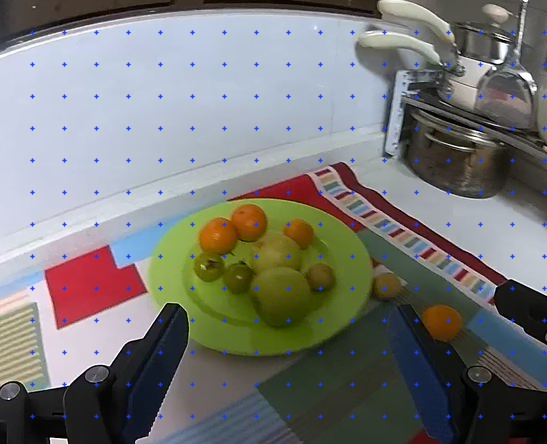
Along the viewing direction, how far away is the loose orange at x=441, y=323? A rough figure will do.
Approx. 250 millimetres

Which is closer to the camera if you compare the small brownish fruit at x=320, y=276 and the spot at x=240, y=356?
The spot at x=240, y=356

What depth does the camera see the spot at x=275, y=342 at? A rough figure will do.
Approx. 248 millimetres

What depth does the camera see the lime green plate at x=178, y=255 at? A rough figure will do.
Approx. 334 millimetres

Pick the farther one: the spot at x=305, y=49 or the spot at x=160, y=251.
The spot at x=305, y=49

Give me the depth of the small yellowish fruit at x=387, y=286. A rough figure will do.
Approx. 295 millimetres

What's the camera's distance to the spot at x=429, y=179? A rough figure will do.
Approx. 498 millimetres

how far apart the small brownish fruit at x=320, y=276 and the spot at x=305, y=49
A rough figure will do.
Approx. 299 millimetres

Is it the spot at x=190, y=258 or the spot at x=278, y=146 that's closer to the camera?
The spot at x=190, y=258

